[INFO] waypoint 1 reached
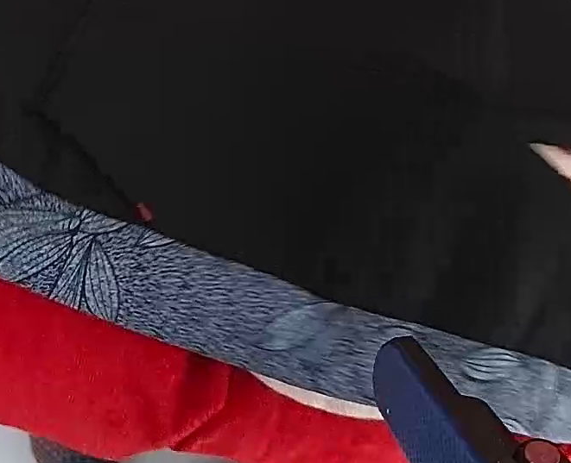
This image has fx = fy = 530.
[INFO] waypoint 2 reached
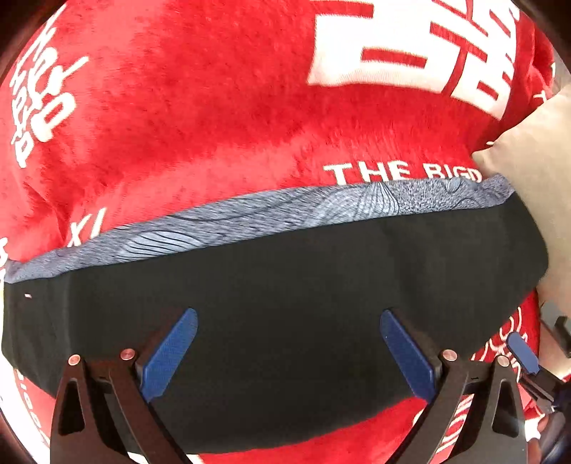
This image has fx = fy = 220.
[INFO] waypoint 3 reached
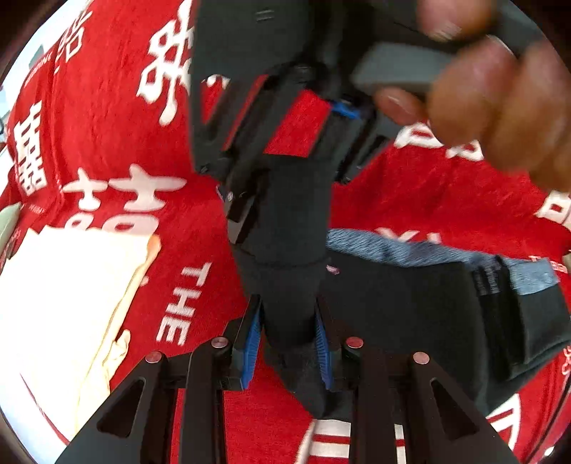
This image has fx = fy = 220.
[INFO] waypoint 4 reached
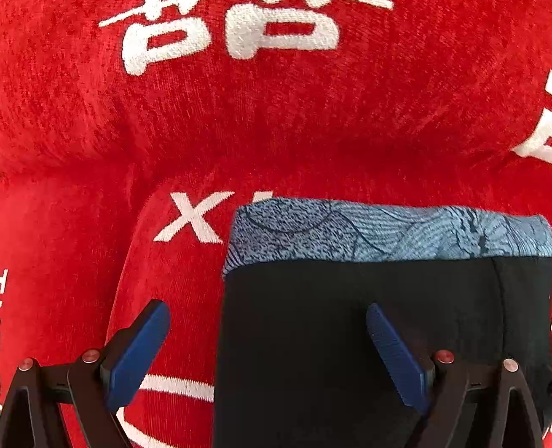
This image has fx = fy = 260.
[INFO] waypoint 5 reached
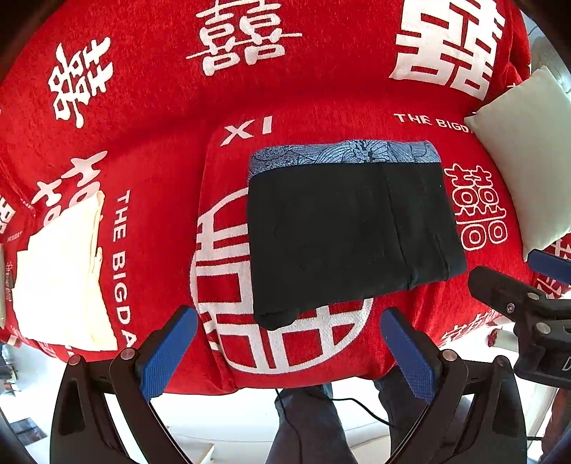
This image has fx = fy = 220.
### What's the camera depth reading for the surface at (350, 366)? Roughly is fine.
about 29 centimetres

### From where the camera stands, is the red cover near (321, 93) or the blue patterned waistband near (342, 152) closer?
the blue patterned waistband

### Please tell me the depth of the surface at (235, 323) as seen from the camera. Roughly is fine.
about 30 centimetres

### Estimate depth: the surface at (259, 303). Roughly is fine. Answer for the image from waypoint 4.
about 12 centimetres

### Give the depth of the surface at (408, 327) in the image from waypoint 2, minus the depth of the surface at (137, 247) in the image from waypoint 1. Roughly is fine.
-17 centimetres

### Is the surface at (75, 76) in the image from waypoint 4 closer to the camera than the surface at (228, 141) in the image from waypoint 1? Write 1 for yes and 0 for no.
1

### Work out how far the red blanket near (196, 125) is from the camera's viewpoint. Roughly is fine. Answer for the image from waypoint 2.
about 14 centimetres

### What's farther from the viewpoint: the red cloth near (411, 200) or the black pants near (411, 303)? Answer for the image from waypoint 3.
the red cloth

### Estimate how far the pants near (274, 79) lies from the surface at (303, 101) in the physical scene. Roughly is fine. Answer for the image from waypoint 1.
about 2 centimetres

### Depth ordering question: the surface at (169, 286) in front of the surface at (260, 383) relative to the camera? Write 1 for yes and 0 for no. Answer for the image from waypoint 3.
0

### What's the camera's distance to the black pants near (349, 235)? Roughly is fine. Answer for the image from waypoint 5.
about 24 centimetres

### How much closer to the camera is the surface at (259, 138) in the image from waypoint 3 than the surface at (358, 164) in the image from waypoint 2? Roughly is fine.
13 centimetres

